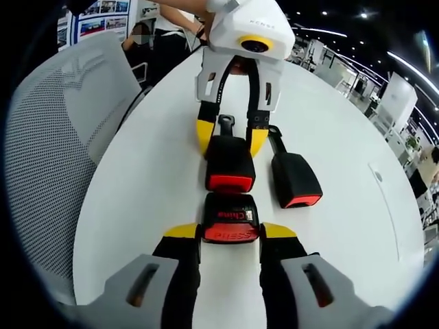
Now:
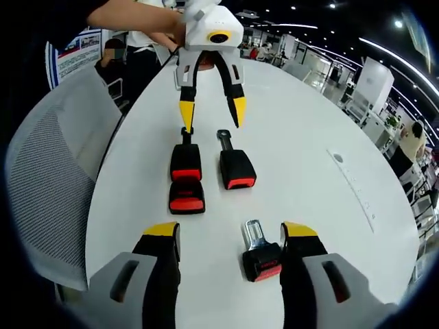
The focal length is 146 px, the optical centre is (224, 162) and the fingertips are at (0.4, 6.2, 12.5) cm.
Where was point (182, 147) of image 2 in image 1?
[221, 140]
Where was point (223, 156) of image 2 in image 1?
[280, 161]
